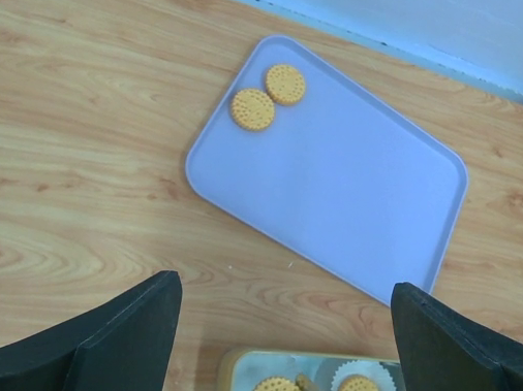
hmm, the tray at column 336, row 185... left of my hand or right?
I'd say right.
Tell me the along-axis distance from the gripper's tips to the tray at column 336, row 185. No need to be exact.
Estimated 11 in.
